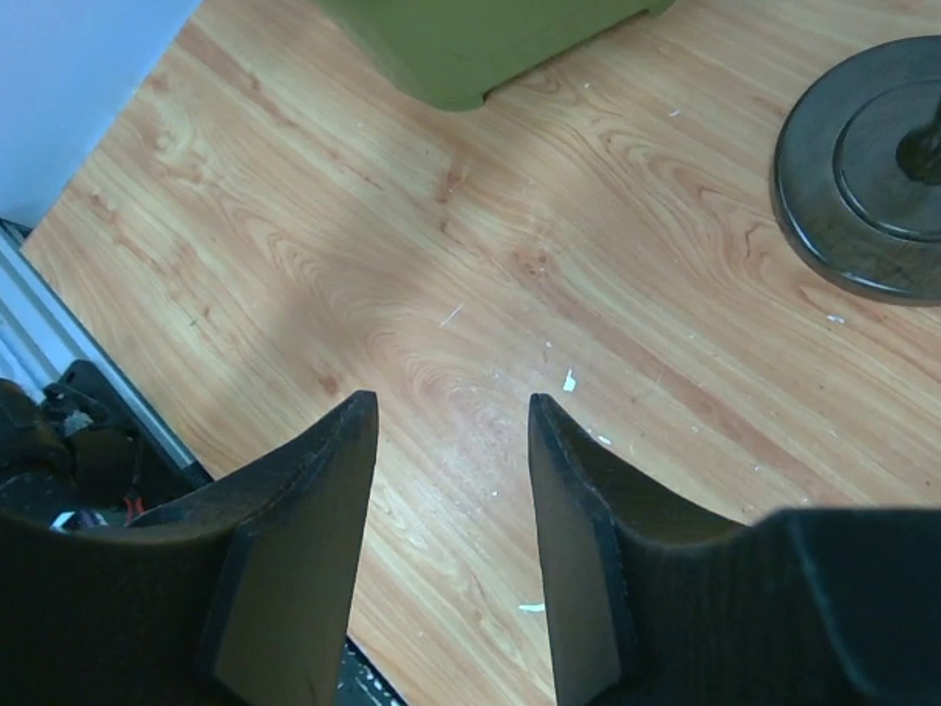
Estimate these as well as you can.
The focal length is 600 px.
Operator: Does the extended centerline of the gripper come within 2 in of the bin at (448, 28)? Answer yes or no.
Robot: Yes
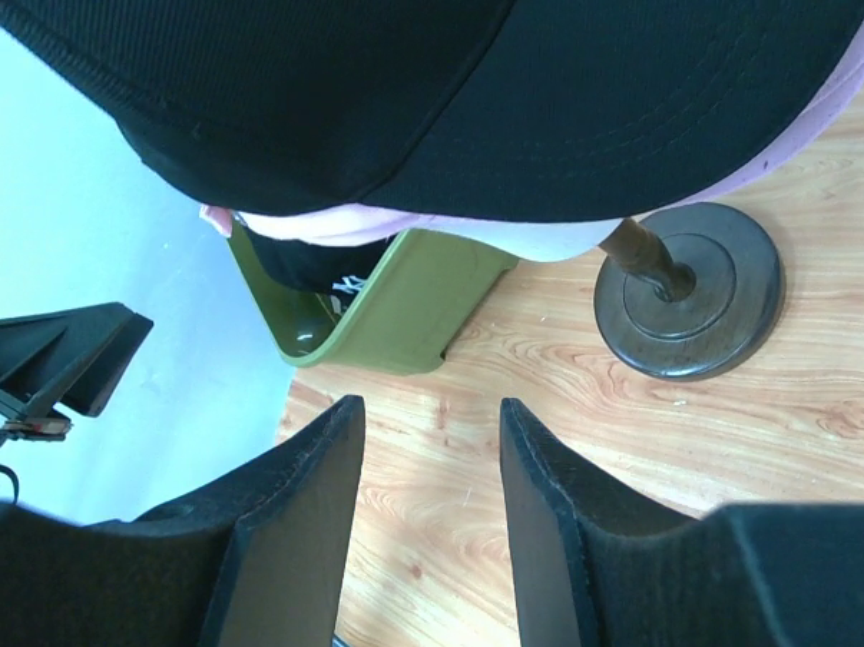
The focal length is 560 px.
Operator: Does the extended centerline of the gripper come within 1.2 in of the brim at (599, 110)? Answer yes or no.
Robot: No
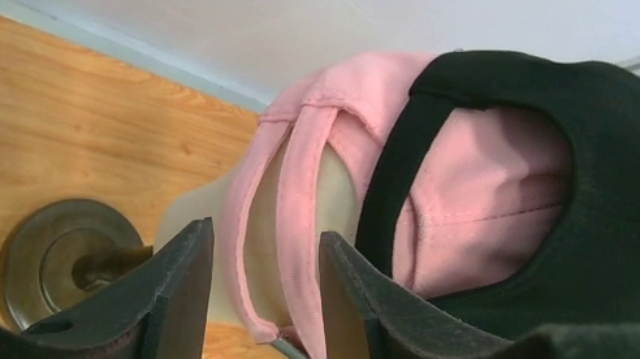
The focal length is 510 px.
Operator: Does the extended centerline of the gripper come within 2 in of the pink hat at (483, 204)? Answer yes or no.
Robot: No
